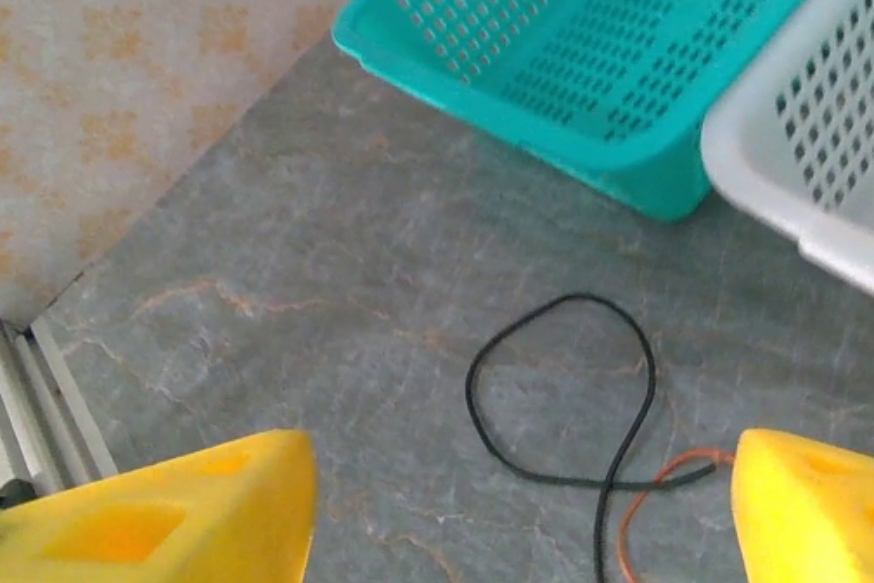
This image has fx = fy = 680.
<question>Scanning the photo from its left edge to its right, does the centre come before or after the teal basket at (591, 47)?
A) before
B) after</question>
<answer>A</answer>
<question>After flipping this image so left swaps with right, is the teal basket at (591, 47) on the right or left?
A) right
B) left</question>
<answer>B</answer>
